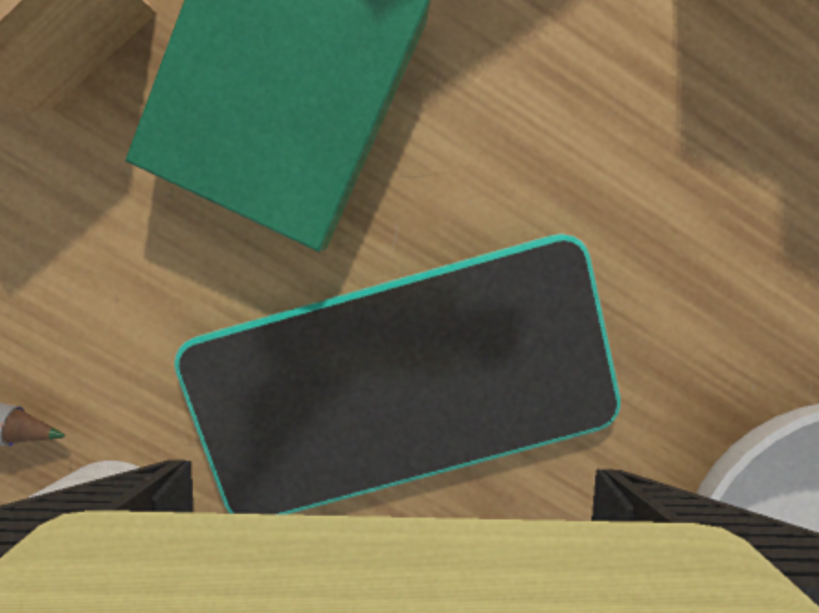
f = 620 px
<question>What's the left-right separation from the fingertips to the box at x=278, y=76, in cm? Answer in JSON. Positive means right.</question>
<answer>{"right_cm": -3.4}</answer>
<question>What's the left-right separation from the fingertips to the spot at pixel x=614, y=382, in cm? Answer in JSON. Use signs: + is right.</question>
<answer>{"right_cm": 7.7}</answer>
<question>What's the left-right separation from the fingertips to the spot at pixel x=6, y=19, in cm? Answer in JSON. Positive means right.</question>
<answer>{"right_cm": -9.7}</answer>
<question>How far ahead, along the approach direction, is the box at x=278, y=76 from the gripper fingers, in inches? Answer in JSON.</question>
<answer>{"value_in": 2.6}</answer>
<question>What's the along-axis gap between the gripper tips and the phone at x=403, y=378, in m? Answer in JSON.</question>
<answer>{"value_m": 0.085}</answer>
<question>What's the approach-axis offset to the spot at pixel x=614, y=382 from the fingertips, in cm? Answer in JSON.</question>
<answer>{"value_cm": 8.6}</answer>
